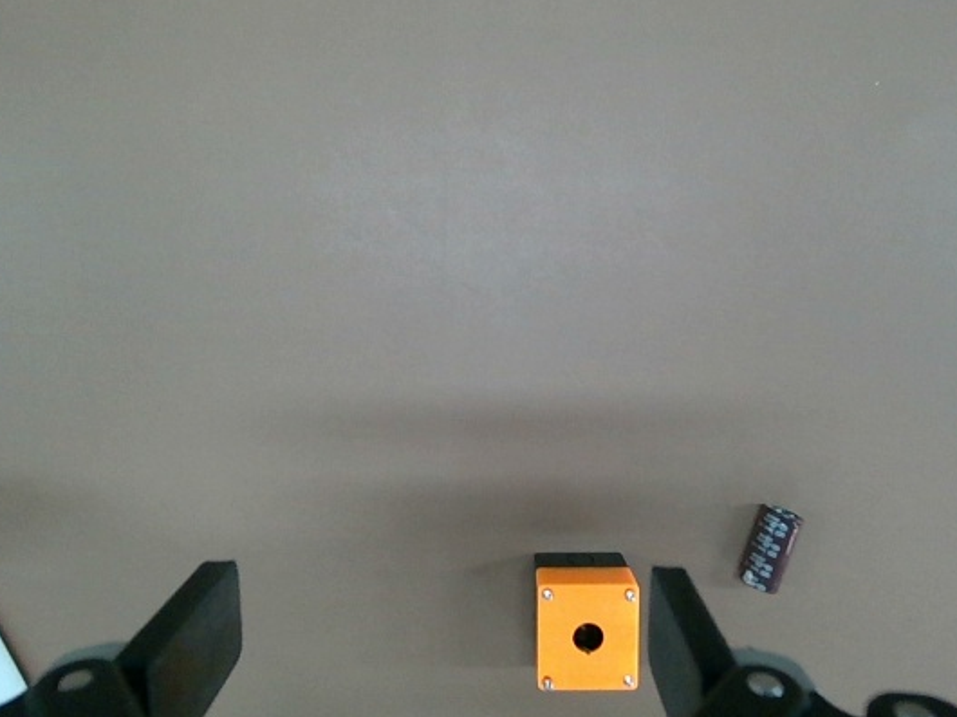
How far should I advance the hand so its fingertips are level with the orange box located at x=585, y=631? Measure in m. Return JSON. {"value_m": 0.322}
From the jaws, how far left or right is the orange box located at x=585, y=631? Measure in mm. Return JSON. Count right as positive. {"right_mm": 78}
